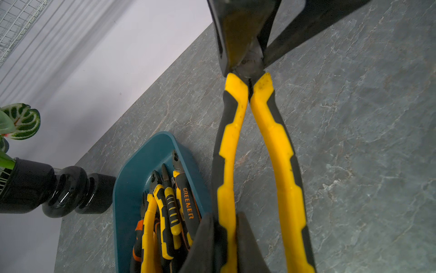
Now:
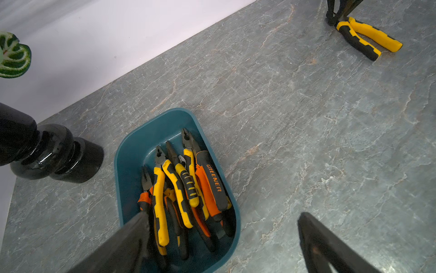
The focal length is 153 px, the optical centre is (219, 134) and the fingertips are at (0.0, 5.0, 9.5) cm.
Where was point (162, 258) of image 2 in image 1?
out of view
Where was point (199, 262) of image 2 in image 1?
out of view
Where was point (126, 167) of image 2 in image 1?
[125, 197]
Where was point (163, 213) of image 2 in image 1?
[149, 243]
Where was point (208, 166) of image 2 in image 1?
[184, 190]
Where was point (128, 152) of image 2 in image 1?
[126, 181]
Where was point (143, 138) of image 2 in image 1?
[140, 165]
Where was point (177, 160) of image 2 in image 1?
[168, 184]
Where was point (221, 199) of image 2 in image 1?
[192, 227]
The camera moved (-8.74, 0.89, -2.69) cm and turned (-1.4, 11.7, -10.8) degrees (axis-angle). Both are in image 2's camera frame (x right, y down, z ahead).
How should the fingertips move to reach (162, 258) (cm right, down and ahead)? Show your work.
In image 1: out of view, so can't triangulate
Estimated depth: about 23.3 cm
Right of the camera: about -8.8 cm
Down from the camera: about 17.7 cm
Offset = (right, down, depth) - fingertips = (-8.8, 17.7, 23.3) - (0.0, 5.0, 9.5) = (-8.8, 12.7, 13.8) cm
Between the fingers? no
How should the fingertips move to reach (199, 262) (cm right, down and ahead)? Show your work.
In image 1: out of view, so can't triangulate
Estimated depth: about 23.4 cm
Right of the camera: about -3.1 cm
Down from the camera: about 18.3 cm
Offset = (right, down, depth) - fingertips = (-3.1, 18.3, 23.4) - (0.0, 5.0, 9.5) = (-3.1, 13.3, 13.9) cm
Between the fingers? no
